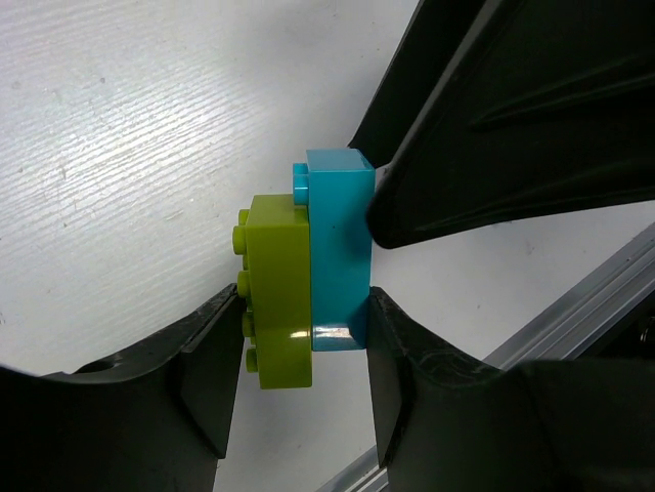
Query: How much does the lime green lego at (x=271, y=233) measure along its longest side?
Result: About 0.067m.
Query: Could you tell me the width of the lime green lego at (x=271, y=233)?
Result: About 0.023m.
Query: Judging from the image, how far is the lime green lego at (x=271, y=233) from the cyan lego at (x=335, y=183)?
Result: About 0.024m.
